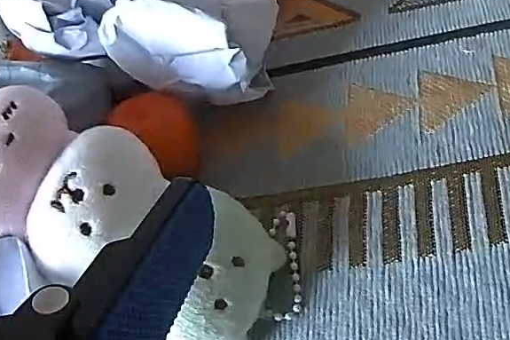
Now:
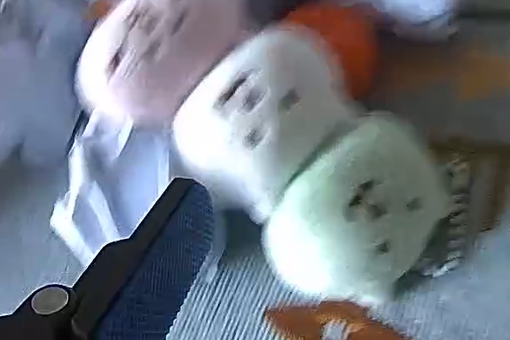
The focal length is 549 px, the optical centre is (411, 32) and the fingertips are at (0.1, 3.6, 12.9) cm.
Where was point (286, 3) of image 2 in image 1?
[116, 95]
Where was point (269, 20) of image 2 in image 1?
[100, 116]
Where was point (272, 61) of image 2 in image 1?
[88, 159]
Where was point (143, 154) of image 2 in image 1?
[10, 260]
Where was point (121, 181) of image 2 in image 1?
out of view
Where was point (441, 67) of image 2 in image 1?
[259, 125]
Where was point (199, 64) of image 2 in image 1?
[35, 172]
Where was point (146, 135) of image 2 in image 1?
[10, 242]
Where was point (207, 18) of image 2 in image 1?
[34, 129]
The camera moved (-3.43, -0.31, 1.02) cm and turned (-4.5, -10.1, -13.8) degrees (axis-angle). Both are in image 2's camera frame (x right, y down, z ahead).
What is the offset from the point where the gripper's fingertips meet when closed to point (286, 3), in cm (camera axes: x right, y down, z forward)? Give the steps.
Match in image 1: (116, 95)
Lens distortion: too large to triangulate
Estimated depth ≈ 18.5 cm
Right of the camera = (x - centre x) * depth / focal length = (286 - 411) * 18.5 / 549 = -4.2 cm
Down from the camera = (y - centre y) * depth / focal length = (3 - 32) * 18.5 / 549 = -1.0 cm
Offset = (right, down, depth) - fingertips = (-4.2, -1.0, 18.5) - (0.1, 3.6, 12.9) = (-4.3, -4.6, 5.6) cm
Between the fingers? no
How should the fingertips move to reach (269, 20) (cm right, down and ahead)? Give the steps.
Match in image 1: (100, 116)
Lens distortion: too large to triangulate
Estimated depth ≈ 17.9 cm
Right of the camera ≈ -4.8 cm
Down from the camera ≈ -0.4 cm
Offset = (right, down, depth) - fingertips = (-4.8, -0.4, 17.9) - (0.1, 3.6, 12.9) = (-4.9, -4.0, 5.0) cm
Between the fingers? no
